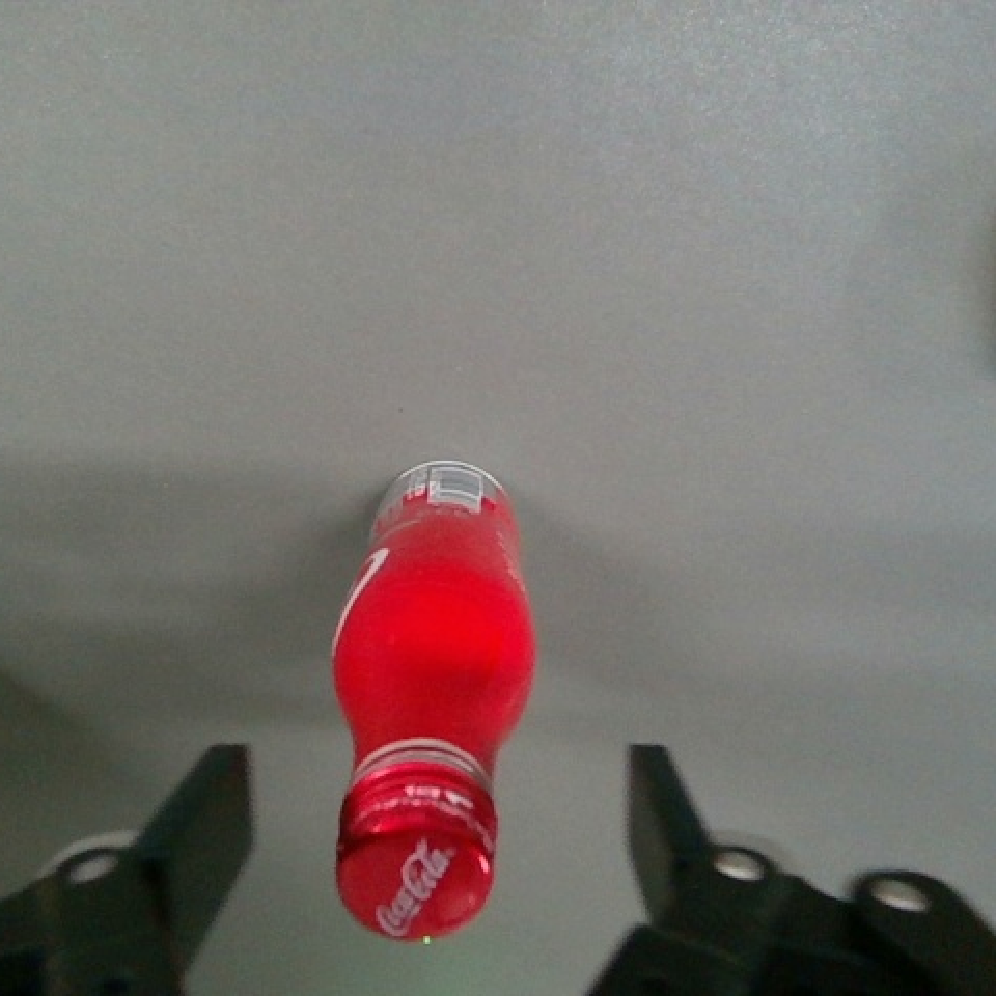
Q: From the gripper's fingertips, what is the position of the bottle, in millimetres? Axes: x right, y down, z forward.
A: [0, -25, 16]
